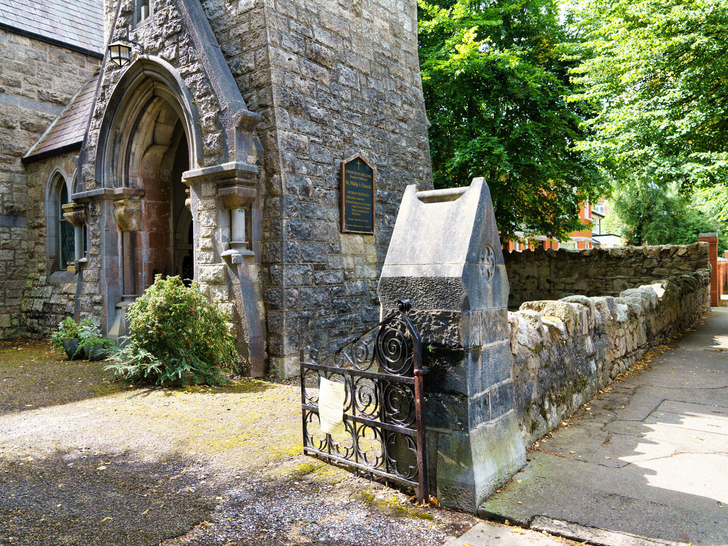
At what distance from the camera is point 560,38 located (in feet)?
46.3

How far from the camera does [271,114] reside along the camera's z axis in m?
6.62

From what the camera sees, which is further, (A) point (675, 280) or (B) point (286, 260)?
(A) point (675, 280)

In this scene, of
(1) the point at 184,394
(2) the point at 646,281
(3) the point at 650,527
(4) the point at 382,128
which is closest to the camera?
(3) the point at 650,527

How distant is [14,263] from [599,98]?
12.6 metres

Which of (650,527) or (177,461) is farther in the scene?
(177,461)

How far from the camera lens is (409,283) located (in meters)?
3.24

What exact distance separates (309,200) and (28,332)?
7.42m

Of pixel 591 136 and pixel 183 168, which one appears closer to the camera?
pixel 183 168

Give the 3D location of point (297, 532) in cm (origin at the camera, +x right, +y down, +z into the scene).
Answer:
(-36, 140, 275)

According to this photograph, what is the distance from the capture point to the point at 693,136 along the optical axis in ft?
30.4

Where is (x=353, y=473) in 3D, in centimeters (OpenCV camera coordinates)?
(-7, 139, 353)

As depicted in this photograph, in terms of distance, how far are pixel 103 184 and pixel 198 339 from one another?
3900mm

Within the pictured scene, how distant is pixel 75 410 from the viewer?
5188 millimetres

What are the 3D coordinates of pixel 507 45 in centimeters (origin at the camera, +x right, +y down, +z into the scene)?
(412, -655, 1465)

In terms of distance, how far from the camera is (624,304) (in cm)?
673

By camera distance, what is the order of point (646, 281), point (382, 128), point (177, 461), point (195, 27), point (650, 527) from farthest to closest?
point (646, 281) → point (382, 128) → point (195, 27) → point (177, 461) → point (650, 527)

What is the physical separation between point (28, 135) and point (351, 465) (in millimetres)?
10733

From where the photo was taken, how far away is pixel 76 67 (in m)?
11.3

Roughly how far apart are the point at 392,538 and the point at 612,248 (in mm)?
13624

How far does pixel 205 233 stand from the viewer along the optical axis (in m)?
6.77

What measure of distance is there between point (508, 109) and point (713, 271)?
30.6 feet

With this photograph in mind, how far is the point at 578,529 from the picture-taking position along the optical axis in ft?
8.90
